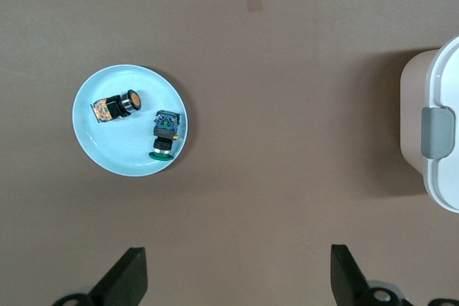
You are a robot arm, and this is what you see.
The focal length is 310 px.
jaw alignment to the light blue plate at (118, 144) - 23 cm to the left, then 1 cm up
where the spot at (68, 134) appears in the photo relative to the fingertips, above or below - above
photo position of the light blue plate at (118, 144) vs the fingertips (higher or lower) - higher
